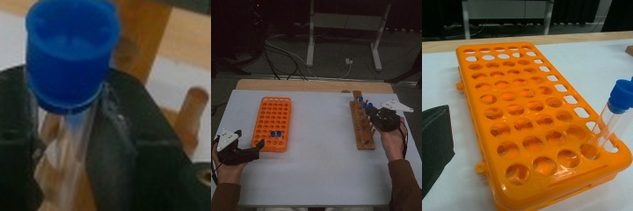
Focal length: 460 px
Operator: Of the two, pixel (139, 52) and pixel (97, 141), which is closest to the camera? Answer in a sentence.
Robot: Between pixel (139, 52) and pixel (97, 141), the one closer to the camera is pixel (97, 141).
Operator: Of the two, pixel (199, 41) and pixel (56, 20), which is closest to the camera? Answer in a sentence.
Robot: Between pixel (199, 41) and pixel (56, 20), the one closer to the camera is pixel (56, 20).
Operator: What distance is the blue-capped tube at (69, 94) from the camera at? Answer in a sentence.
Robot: The blue-capped tube at (69, 94) has a depth from the camera of 7.9cm.
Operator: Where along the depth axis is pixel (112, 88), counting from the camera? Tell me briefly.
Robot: Pixel (112, 88) lies at roughly 9.5cm from the camera.
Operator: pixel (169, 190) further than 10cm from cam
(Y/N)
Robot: N
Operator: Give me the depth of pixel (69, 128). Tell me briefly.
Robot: The picture puts pixel (69, 128) at a depth of 8.7cm.
